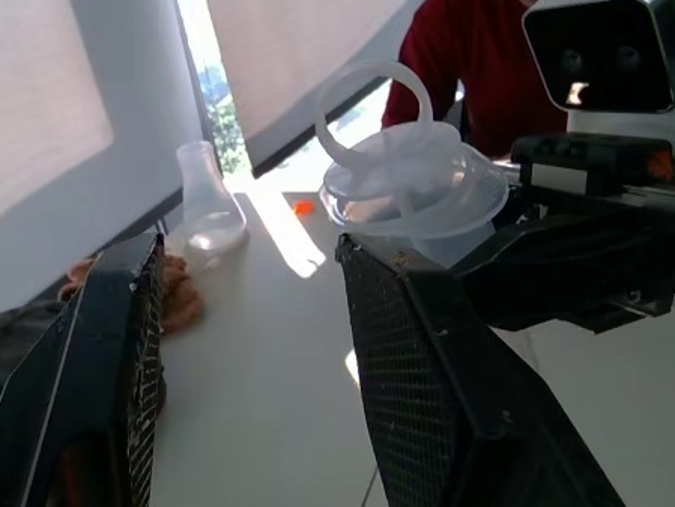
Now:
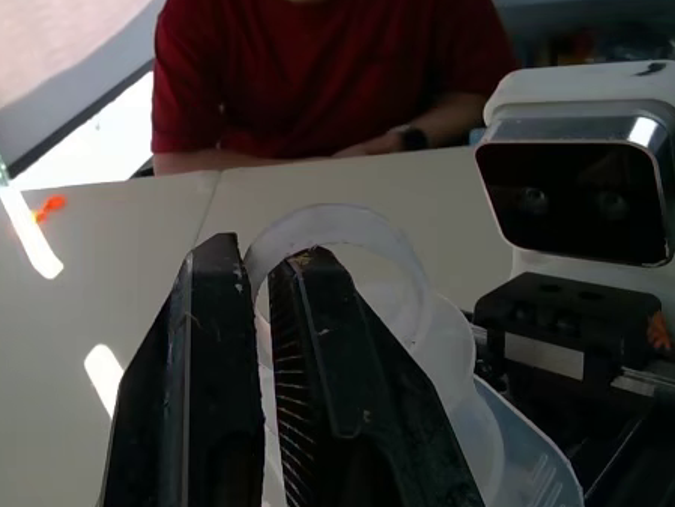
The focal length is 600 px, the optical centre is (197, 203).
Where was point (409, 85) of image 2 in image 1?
out of view
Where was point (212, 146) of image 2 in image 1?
hidden
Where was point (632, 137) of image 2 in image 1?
moved
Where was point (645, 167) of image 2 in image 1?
moved
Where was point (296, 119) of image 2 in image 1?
hidden
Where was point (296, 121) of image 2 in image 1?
hidden
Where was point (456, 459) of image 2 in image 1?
on the gripper
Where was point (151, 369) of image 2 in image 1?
on the gripper
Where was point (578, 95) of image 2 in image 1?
moved
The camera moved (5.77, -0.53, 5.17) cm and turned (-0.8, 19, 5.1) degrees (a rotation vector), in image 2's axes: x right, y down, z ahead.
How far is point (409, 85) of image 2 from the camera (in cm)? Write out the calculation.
Match in image 1: out of view, so can't triangulate
Depth by eye: about 88.7 cm
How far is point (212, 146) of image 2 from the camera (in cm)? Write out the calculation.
Match in image 1: hidden, so can't triangulate
Depth by eye: about 100.6 cm
